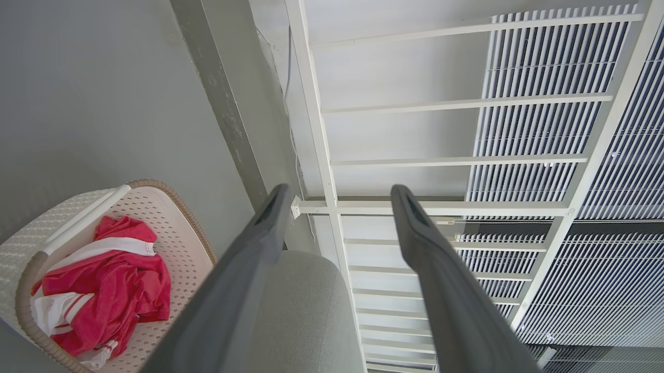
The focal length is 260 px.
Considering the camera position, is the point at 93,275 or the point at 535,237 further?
the point at 535,237

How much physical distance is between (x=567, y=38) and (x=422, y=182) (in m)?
0.688

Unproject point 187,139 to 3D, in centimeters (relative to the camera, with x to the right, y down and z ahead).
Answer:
(-34.2, -9.3, 59.6)

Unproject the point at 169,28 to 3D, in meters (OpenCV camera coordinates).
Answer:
(-0.360, -0.337, 0.547)

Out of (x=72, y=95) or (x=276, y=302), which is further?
(x=276, y=302)

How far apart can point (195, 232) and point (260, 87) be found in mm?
515

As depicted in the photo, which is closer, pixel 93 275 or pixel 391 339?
pixel 93 275

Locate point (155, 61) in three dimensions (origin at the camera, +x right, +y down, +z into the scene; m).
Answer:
(-0.367, -0.246, 0.514)

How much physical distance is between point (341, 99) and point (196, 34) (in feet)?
1.839

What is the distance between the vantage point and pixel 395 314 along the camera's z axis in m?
1.399

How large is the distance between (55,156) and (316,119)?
0.585 metres

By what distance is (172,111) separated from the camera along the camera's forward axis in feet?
1.827

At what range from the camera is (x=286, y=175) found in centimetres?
97.5

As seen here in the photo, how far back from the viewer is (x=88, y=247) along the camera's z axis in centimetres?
35.0

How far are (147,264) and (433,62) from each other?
0.981 metres

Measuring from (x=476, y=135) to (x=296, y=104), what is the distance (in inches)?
25.96

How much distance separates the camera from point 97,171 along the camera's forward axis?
404 mm

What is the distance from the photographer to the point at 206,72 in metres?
0.626

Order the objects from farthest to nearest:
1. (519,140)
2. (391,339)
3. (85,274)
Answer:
1. (391,339)
2. (519,140)
3. (85,274)

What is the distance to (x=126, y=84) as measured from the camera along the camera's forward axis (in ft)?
1.489

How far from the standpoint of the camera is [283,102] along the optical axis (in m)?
0.961

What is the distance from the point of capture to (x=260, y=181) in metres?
0.804

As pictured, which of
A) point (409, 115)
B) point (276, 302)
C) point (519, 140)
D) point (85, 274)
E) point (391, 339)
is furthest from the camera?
point (391, 339)
